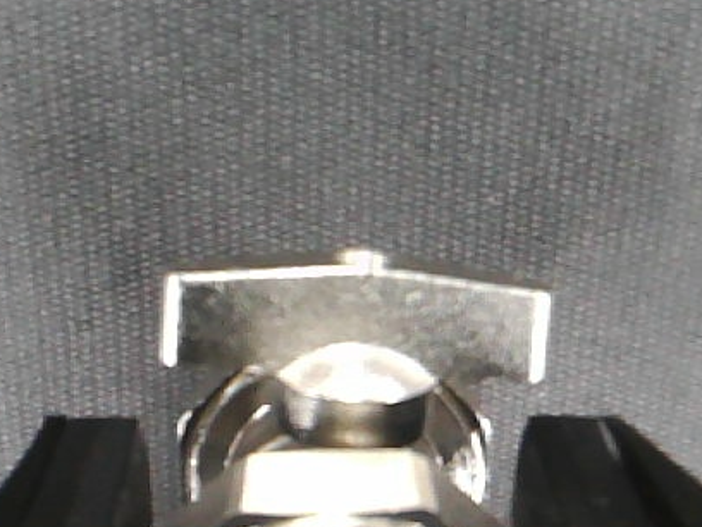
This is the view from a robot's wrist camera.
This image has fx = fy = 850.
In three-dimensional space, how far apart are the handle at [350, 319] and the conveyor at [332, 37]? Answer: 6.1 centimeters or so.
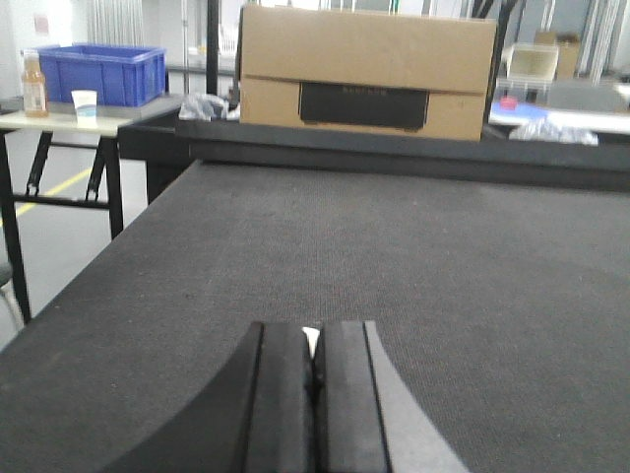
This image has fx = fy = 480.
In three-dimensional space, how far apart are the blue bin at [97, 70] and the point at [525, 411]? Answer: 146.4 centimeters or so.
